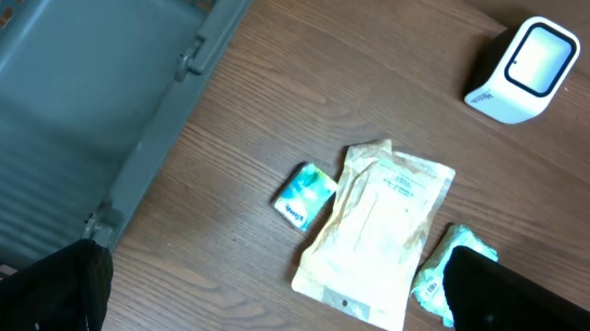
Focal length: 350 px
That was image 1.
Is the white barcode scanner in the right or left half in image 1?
Right.
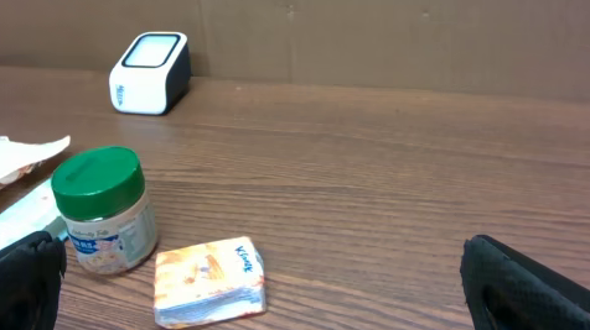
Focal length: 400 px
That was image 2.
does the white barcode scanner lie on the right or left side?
Left.
